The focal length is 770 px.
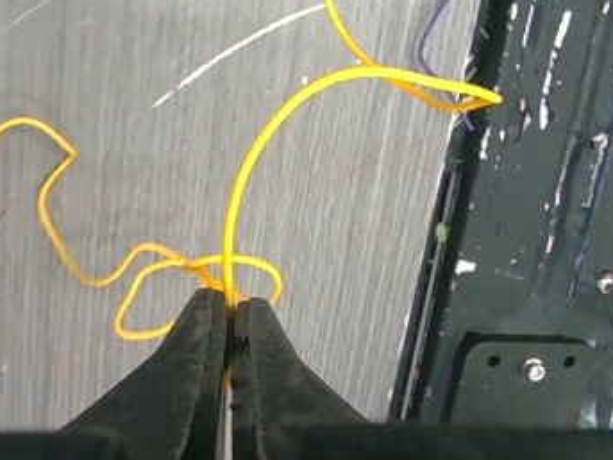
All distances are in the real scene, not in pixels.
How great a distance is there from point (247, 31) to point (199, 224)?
8.1 centimetres

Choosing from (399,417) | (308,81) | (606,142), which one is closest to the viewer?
(308,81)

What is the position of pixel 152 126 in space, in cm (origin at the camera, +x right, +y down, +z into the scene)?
(-6.1, -4.1, 30.2)

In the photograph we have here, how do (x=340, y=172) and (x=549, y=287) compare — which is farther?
(x=549, y=287)

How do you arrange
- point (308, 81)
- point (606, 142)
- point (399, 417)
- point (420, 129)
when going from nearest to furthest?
point (308, 81), point (420, 129), point (606, 142), point (399, 417)

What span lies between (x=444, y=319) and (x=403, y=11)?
143 mm

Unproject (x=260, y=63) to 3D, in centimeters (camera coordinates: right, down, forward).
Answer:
(-1.9, -6.6, 30.4)

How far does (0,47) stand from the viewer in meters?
0.276

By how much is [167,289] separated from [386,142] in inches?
4.42

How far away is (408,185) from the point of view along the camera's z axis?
0.341 meters

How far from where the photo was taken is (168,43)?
0.958 ft

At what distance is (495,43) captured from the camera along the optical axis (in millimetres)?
327

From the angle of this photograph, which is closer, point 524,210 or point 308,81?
point 308,81

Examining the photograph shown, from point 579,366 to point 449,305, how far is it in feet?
0.251

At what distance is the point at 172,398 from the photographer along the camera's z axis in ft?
0.296

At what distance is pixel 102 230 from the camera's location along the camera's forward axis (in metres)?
0.311

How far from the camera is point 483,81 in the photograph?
0.332m

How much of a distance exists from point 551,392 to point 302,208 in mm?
160

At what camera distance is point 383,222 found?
1.128ft

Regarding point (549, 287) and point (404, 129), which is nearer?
point (404, 129)

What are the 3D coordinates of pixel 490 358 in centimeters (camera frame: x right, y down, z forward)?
(8.6, 6.0, 37.5)

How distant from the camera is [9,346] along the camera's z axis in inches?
12.50

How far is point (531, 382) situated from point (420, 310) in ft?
0.227
